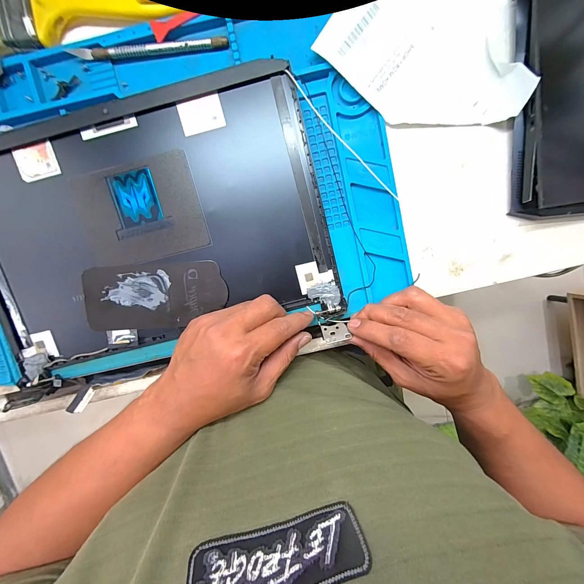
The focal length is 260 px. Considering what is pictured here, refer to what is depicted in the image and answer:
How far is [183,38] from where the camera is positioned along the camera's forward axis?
0.252 meters

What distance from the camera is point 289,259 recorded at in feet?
0.911

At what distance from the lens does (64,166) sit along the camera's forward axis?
0.263m

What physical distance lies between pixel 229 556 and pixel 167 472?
0.095m

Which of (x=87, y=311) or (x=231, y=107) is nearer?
(x=231, y=107)

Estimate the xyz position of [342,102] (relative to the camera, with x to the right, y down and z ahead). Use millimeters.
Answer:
(51, -190, 264)

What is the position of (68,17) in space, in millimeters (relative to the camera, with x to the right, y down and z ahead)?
(-213, -261, 251)

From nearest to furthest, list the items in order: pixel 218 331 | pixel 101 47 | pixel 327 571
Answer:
1. pixel 327 571
2. pixel 218 331
3. pixel 101 47

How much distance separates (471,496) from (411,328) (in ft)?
0.389

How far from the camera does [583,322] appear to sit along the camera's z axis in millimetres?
918

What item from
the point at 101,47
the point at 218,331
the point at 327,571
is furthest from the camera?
the point at 101,47

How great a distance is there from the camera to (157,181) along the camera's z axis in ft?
0.866

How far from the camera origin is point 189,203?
26.7 cm

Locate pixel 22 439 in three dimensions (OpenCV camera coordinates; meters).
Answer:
(-1.189, 0.652, 1.161)

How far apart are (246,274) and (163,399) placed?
0.138 metres

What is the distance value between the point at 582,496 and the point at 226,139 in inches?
19.65

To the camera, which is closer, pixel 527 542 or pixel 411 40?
pixel 527 542

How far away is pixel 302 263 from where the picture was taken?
279 millimetres

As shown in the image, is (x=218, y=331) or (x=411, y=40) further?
(x=411, y=40)

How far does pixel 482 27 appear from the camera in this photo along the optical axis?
0.258 meters

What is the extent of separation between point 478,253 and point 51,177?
0.446 metres

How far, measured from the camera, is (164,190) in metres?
0.265

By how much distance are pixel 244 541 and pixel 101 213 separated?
0.993ft
